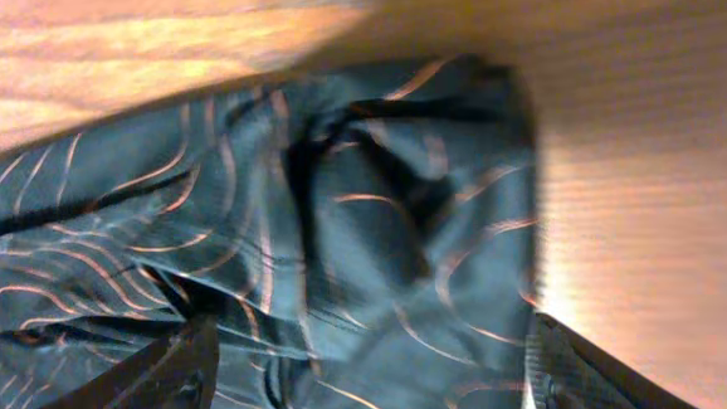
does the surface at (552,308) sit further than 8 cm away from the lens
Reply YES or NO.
YES

